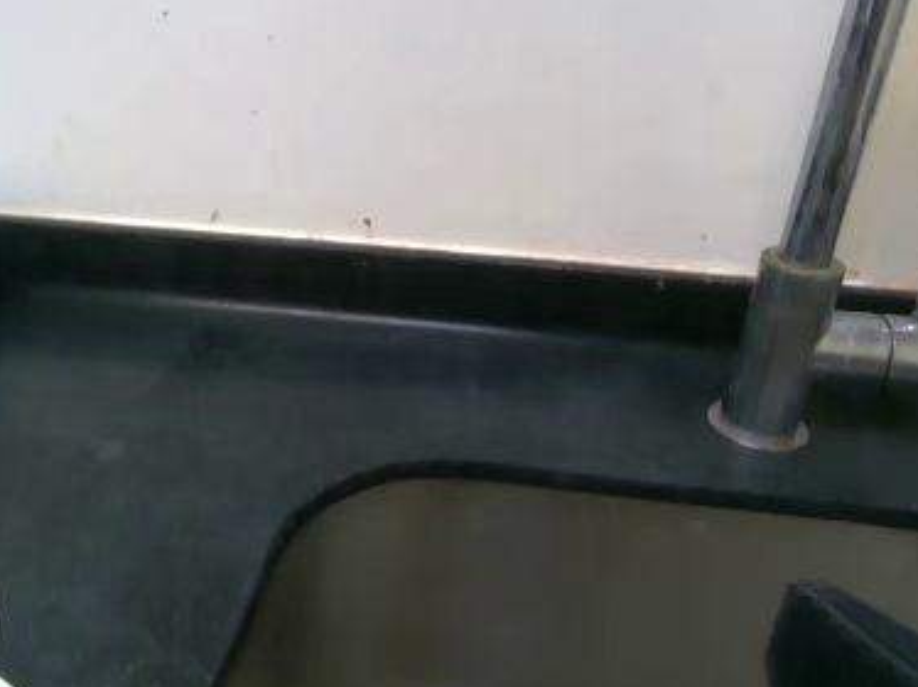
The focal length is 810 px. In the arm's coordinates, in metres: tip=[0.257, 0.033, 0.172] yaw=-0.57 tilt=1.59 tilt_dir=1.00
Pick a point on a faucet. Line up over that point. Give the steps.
Faucet: pixel (803, 342)
Going straight down, the gripper lands: below the picture
Error right in the picture ~ 0.190 m
Error up in the picture ~ 0.258 m
Picture right, in the arm's axes = (cos(yaw), sin(yaw)) = (cos(-0.57), sin(-0.57)) = (0.842, -0.540)
Picture up, in the arm's axes = (-sin(yaw), cos(yaw)) = (0.540, 0.842)
Move = error right * picture right + error up * picture up = 0.190 * (0.842, -0.540) + 0.258 * (0.540, 0.842) = (0.299, 0.115) m
New position = tip + move = (0.257, 0.033) + (0.299, 0.115) = (0.556, 0.148) m
Distance to move = sqrt(0.299**2 + 0.115**2) = 0.320 m
Lined up before the move (within 0.02 m)? 0.320 >= 0.02, so no
